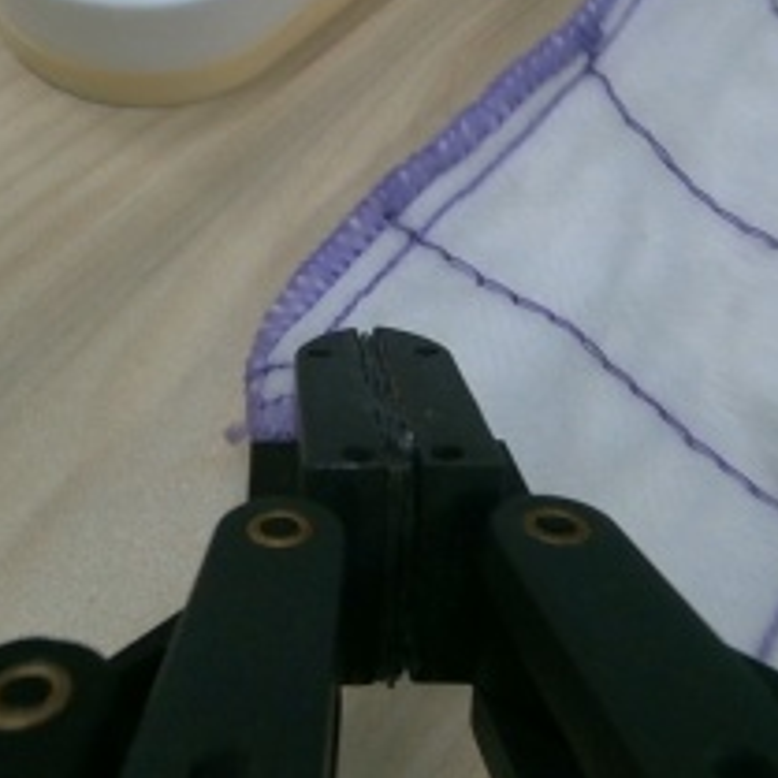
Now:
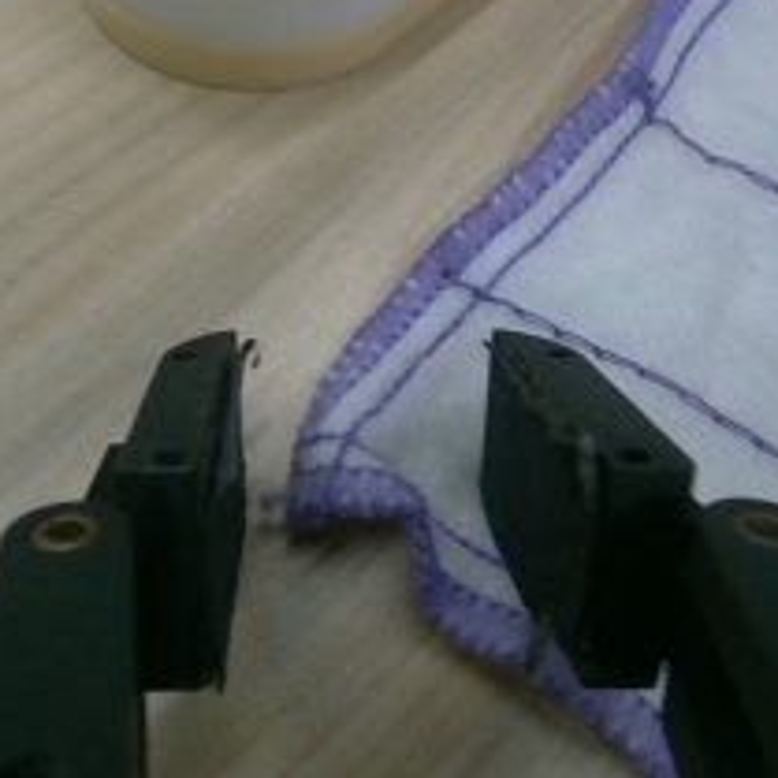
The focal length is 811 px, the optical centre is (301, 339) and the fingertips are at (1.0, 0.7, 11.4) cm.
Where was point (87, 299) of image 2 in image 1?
[15, 284]
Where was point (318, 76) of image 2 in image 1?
[210, 93]
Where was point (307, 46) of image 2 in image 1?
[200, 66]
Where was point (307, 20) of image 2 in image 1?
[198, 44]
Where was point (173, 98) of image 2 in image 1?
[85, 116]
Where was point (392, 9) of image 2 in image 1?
[275, 31]
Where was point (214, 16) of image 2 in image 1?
[117, 44]
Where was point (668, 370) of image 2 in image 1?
[575, 318]
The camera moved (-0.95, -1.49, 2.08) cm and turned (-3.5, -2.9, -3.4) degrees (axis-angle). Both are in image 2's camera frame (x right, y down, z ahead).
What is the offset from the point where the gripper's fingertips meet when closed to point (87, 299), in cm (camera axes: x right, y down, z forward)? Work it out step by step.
In image 1: (15, 284)
Lens distortion: small
Without the rotation = (15, 284) rotated by (3.5, 2.9, 3.4) degrees = (64, 220)
Disparity in y = 220 - 299 = -79 px
Pixels from centre = 220 - 339 = -119 px
Depth = (focal length · move down - pixels from centre · move ahead) / disparity = (811 · (-1.49) - (-119) · 2.08) / (-79) = (-1208.39 - (-247.52)) / (-79) = -960.87 / (-79) = 12.2 cm
Right of the camera = (x - centre x) · depth / focal length = (87 - 301) · 12.2 / 811 = -3.2 cm
Down from the camera = (y - centre y) · depth / focal length = (299 - 339) · 12.2 / 811 = -0.6 cm
Offset = (right, down, depth) - fingertips = (-3.2, -0.6, 12.2) - (1.0, 0.7, 11.4) = (-4.2, -1.3, 0.8) cm
Between the fingers? maybe
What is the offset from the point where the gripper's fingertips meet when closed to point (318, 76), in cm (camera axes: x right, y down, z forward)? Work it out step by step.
In image 1: (210, 93)
Lens distortion: small
Without the rotation = (210, 93) rotated by (3.5, 2.9, 3.4) degrees = (266, 35)
Disparity in x = 266 - 318 = -52 px
Pixels from centre = 266 - 301 = -35 px
Depth = (focal length · move right - pixels from centre · move ahead) / disparity = (811 · (-0.95) - (-35) · 2.08) / (-52) = (-770.45 - (-72.8)) / (-52) = -697.65 / (-52) = 13.4 cm
Right of the camera = (x - centre x) · depth / focal length = (318 - 301) · 13.4 / 811 = 0.3 cm
Down from the camera = (y - centre y) · depth / focal length = (76 - 339) · 13.4 / 811 = -4.3 cm
Offset = (right, down, depth) - fingertips = (0.3, -4.3, 13.4) - (1.0, 0.7, 11.4) = (-0.7, -5.0, 2.0) cm
Between the fingers? no
